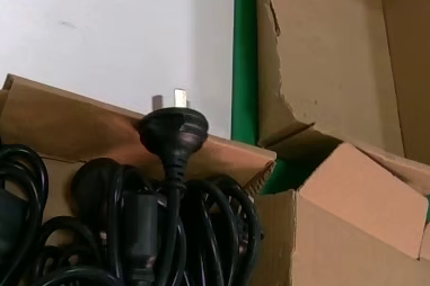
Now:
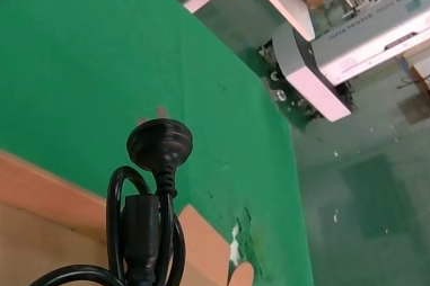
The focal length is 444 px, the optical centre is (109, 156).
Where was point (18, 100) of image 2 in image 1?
out of view
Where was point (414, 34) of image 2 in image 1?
out of view
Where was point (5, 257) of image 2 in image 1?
out of view
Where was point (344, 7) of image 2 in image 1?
out of view
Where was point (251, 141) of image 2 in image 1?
out of view
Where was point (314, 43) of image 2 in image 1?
out of view
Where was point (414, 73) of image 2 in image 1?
out of view
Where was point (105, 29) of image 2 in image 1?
out of view
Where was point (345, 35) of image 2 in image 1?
out of view
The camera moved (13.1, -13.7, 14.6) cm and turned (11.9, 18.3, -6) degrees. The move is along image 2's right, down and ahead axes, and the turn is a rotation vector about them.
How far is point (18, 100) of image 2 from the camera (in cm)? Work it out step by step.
Same point in image 1: out of view, so can't triangulate
Estimated depth: about 41.9 cm
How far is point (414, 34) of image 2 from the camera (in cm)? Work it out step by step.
Same point in image 1: out of view, so can't triangulate
Estimated depth: about 248.4 cm
